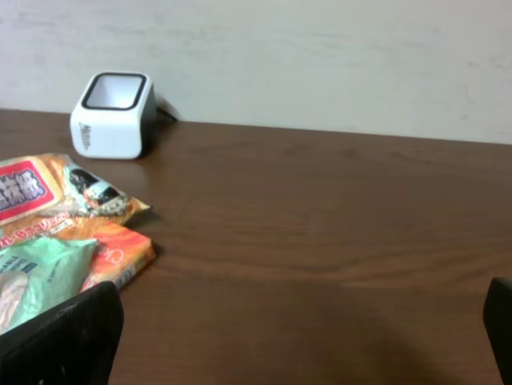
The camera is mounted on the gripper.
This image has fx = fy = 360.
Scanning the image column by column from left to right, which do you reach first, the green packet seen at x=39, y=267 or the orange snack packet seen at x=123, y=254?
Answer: the green packet
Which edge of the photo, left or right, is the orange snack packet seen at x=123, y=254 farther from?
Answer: right
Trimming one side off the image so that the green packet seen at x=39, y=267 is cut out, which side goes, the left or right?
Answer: left
